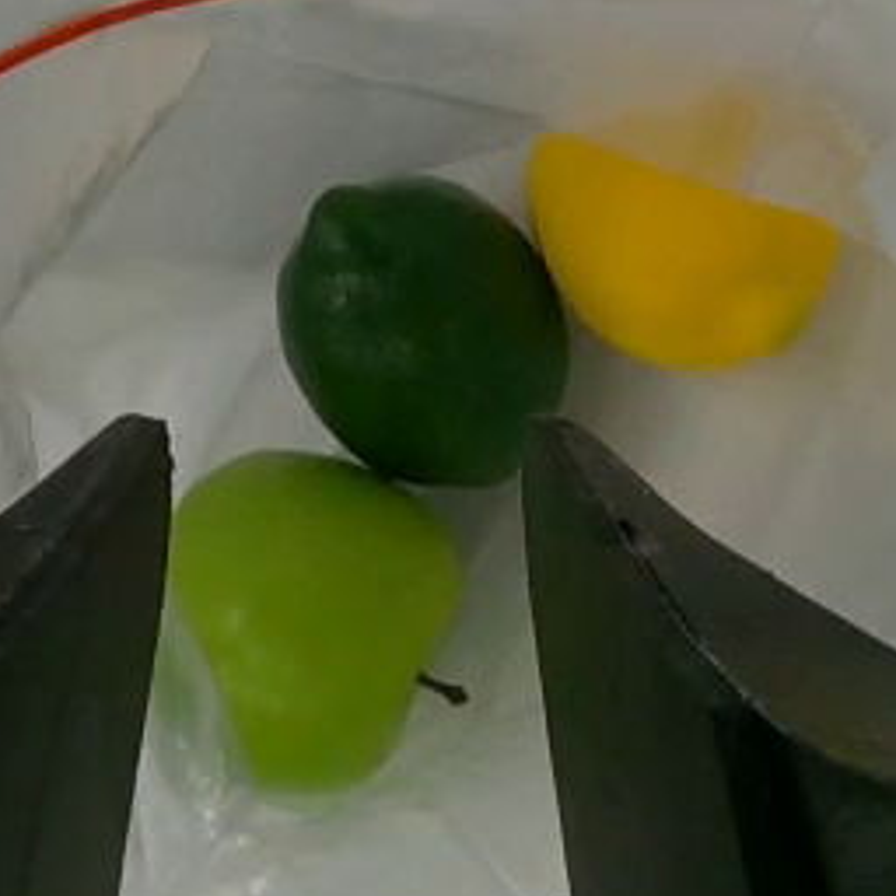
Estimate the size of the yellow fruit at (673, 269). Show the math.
Physical size ≈ 6.6 cm
Edge pixels: (532, 222), (807, 315)
Size in the image = √((807 − 532)² + (315 − 222)²) = 290 px
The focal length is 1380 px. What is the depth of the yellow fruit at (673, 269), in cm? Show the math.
Depth = focal length × physical size ÷ size in the image = 1380 × 6.6 ÷ 290 = 31.4 cm
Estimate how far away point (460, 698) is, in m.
0.34
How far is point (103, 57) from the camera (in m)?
0.45
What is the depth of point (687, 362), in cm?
31.5
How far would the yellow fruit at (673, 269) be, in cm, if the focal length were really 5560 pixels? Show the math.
Depth = focal length × physical size ÷ size in the image = 5560 × 6.6 ÷ 290 = 126.5 cm
